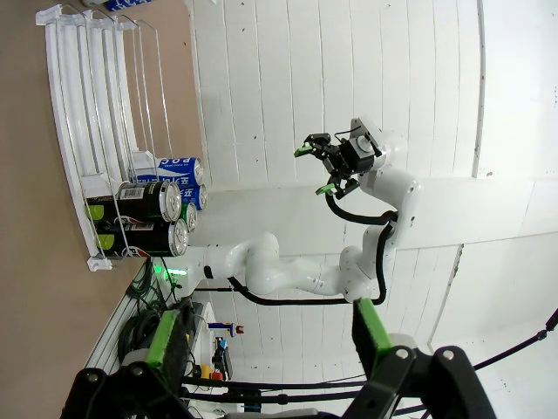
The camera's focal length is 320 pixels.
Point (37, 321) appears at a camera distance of 28 cm.
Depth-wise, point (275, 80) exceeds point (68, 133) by 146 cm.
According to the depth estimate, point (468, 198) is 210 cm from the camera.
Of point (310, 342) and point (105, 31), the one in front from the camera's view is point (105, 31).
